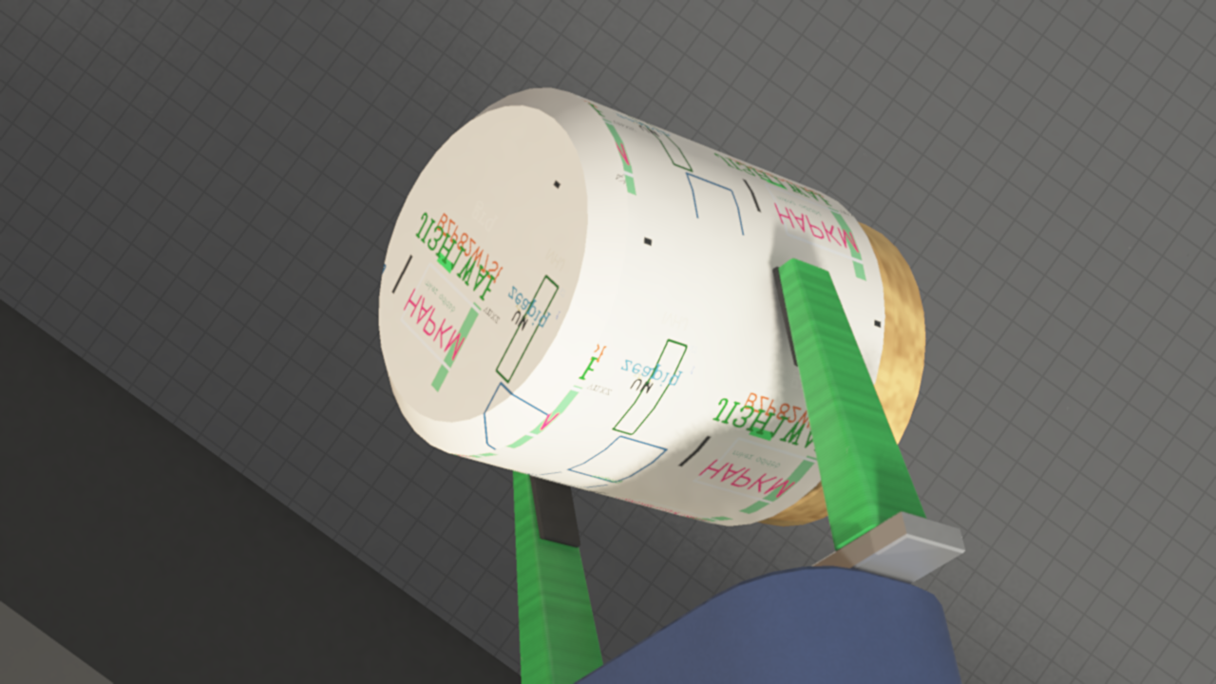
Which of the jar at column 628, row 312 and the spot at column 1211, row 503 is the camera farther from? spot at column 1211, row 503
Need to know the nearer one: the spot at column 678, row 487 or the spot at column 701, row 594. spot at column 678, row 487
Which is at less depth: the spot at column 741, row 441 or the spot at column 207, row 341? spot at column 741, row 441
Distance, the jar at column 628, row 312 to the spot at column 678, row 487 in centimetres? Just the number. 5.9
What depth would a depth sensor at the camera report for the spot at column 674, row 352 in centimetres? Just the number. 55.8
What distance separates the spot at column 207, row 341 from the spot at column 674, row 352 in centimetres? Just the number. 99.5
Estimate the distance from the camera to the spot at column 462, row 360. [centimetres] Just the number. 57.0
